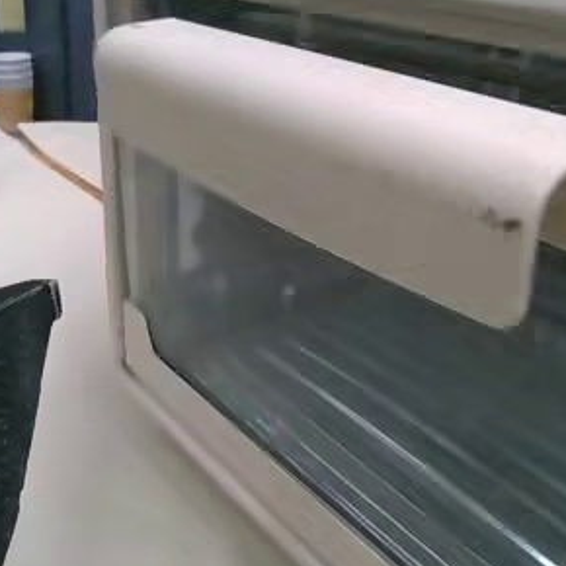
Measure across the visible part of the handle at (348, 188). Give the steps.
True size ≈ 3.5 cm
Opposite edges: (333, 253), (378, 71)
Size in the image = √((378 - 333)² + (253 - 71)²) = 187 px
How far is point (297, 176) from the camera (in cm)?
14.1
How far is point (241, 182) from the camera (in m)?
0.159
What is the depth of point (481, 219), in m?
0.105
